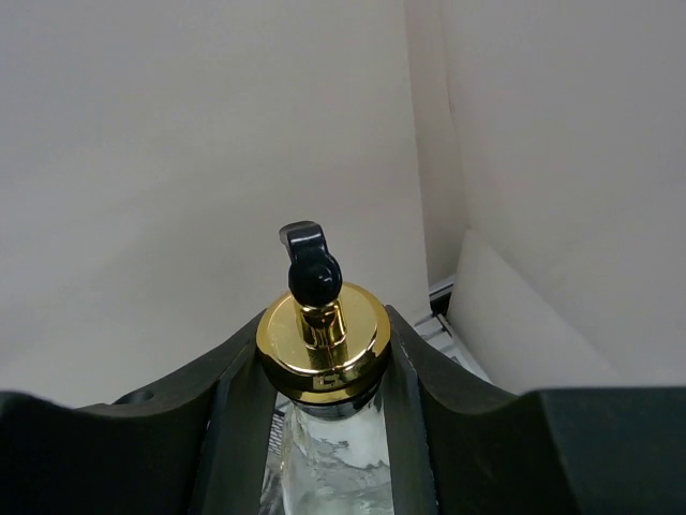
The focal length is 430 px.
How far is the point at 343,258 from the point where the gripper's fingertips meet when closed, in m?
0.350

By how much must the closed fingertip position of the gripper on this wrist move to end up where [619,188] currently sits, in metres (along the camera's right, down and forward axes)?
(0.181, -0.066, 0.120)

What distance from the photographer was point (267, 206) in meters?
0.416

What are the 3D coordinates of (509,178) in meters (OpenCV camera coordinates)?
(0.147, -0.073, 0.377)

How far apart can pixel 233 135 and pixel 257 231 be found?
4.11 inches

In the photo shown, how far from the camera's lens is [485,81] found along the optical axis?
0.346 meters

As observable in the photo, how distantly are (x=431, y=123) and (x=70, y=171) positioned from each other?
326mm

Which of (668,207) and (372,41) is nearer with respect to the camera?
(668,207)

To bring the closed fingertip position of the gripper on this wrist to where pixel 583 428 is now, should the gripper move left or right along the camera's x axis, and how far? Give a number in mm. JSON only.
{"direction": "right", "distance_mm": 23}

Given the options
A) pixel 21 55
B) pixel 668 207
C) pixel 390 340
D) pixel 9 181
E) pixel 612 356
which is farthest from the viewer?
pixel 612 356

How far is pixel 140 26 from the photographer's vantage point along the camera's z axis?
0.948ft

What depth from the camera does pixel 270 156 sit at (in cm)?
38.5

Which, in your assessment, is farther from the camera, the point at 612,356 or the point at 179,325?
the point at 179,325

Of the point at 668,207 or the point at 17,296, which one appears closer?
the point at 668,207

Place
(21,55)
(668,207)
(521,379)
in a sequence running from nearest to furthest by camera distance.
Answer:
(668,207)
(21,55)
(521,379)

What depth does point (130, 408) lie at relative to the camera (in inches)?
2.57

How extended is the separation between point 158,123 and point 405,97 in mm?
221

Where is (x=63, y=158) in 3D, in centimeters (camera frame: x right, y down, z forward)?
(-21.4, -7.8, 31.9)

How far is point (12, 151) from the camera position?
0.304 metres

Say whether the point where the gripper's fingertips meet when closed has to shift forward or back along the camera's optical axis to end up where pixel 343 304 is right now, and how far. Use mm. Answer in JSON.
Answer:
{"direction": "back", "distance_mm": 19}

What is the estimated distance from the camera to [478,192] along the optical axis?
1.481 feet

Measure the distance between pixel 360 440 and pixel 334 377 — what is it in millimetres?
49

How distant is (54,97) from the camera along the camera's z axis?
29.4 cm

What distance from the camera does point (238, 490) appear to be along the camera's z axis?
87mm

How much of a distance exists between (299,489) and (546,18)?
11.69 inches

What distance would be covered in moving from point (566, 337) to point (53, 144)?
1.509 feet

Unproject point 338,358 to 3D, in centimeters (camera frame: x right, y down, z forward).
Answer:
(-0.2, 2.7, 11.6)
